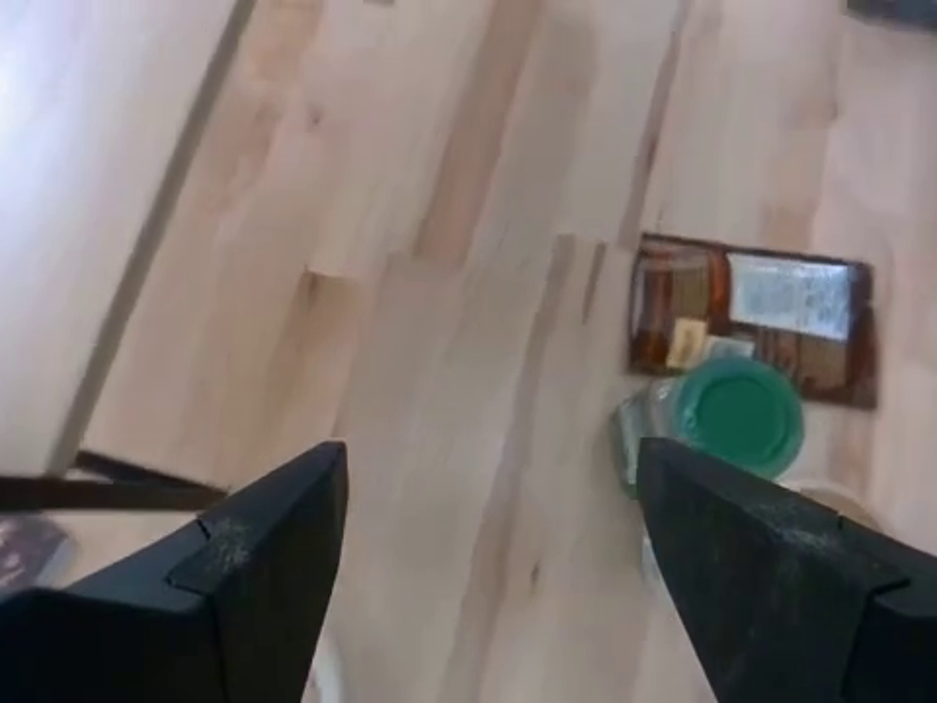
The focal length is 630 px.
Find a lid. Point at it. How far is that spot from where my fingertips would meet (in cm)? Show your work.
Where the fingertips would meet: at (488, 467), depth ~ 11.0 cm
Lid: at (734, 409), depth ~ 21.6 cm
Ahead = object depth - fingertip depth = 21.6 - 11.0 = 10.6 cm
Right of the fingertips ~ 9.4 cm
Down from the fingertips ~ -0.1 cm
Total distance = sqrt(ahead**2 + right**2 + down**2) = sqrt(10.6**2 + 9.4**2 + (-0.1)**2) = 14.2 cm
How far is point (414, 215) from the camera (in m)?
0.358
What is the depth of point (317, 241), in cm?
35.8
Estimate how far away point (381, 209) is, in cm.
36.0
